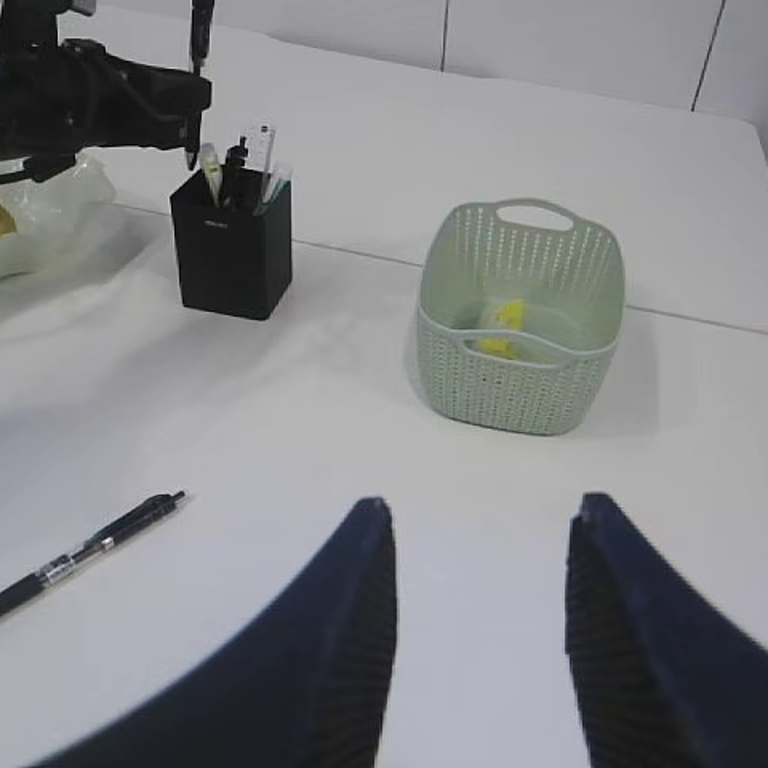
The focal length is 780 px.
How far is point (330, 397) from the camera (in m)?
0.61
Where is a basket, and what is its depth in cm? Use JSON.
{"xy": [488, 263], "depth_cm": 72.0}
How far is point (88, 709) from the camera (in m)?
0.40
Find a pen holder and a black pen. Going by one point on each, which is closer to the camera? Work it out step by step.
Pen holder: at (232, 252), depth ≈ 63.5 cm
Black pen: at (160, 504), depth ≈ 49.6 cm
Comparison: 49.6 < 63.5
Answer: black pen
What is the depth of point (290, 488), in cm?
53.0
